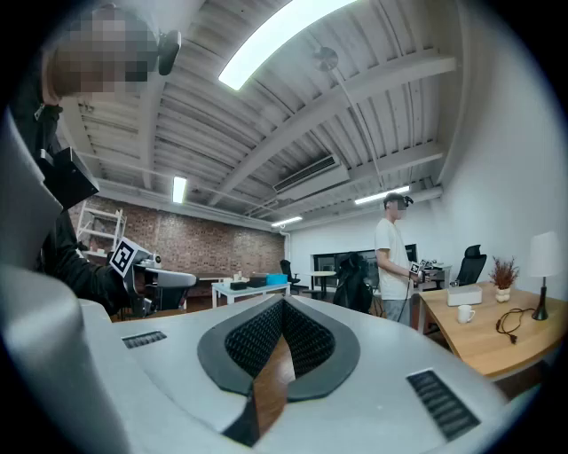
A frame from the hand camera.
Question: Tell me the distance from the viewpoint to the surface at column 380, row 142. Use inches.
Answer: Maybe 81.2 in.

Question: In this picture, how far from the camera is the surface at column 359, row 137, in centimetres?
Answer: The depth is 204.4 cm.

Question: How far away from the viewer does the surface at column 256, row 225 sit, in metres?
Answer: Roughly 5.377 m.

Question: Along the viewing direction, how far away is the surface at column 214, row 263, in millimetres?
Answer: 4281 mm or so.

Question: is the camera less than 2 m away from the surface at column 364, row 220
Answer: No.

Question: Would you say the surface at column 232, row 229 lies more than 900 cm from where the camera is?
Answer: No.

